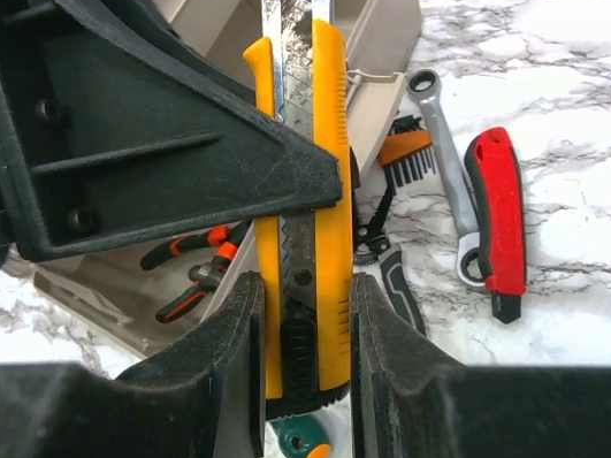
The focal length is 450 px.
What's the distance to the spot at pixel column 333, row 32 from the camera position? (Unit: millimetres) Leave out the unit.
125
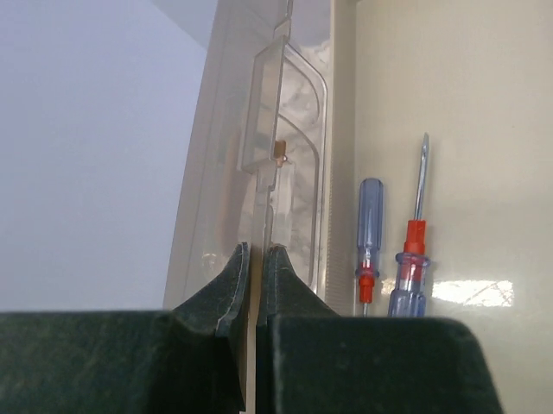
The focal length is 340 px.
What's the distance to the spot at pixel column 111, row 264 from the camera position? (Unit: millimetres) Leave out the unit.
509
